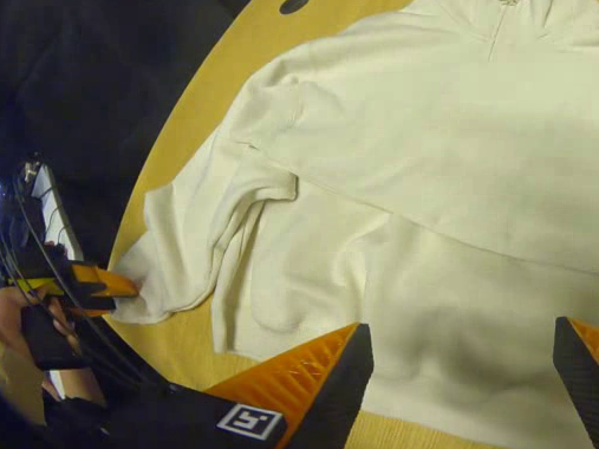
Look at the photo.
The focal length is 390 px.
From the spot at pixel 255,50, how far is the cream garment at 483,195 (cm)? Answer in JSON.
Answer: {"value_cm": 44.5}
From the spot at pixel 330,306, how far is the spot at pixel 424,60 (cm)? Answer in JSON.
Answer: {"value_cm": 28.1}
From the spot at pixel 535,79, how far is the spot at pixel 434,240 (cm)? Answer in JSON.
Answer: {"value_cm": 18.9}
